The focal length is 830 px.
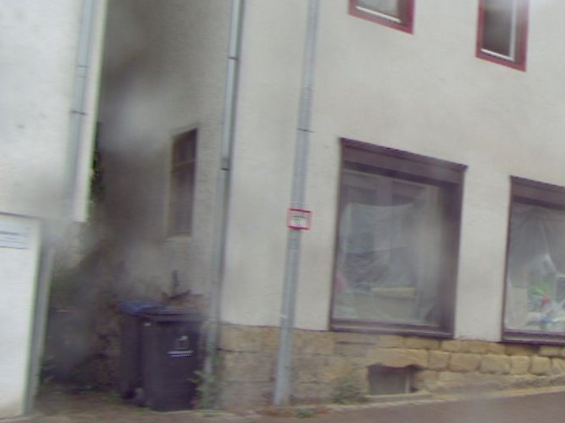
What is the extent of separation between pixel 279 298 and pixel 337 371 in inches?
48.3

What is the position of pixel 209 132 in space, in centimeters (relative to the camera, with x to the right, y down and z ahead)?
(-82, -88, 986)

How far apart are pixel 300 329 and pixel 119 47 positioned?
599cm

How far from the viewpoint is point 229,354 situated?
8.92 metres

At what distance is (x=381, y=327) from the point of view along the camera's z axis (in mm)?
9959

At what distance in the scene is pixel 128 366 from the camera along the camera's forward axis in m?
9.54

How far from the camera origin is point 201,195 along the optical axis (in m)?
9.93

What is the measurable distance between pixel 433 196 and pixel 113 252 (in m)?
4.87

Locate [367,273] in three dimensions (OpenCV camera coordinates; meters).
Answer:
(1.06, 0.74, 10.23)

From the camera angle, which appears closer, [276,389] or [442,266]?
[276,389]

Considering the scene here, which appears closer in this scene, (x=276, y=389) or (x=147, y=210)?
(x=276, y=389)

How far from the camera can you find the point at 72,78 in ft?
27.8

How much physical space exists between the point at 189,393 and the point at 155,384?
14.7 inches

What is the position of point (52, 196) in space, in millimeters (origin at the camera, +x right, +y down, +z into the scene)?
(-2201, -133, 8446)

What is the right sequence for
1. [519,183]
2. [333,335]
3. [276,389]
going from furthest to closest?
[519,183]
[333,335]
[276,389]

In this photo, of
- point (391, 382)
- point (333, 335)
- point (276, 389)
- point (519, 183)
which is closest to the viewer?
point (276, 389)

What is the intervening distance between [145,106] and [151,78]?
0.43 metres

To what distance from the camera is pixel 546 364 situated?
11.2m

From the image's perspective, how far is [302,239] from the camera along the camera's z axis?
9.27 m

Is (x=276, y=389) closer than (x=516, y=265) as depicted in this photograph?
Yes

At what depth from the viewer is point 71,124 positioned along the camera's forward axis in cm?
851

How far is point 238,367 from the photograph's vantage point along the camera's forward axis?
9.04 metres

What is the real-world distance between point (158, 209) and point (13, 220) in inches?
114
